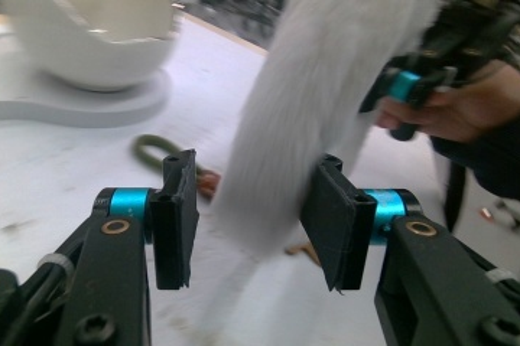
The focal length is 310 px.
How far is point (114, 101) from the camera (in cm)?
27.0
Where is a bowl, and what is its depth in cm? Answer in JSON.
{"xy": [98, 42], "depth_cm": 21.9}
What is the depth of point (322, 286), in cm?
20.1
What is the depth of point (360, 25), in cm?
11.3
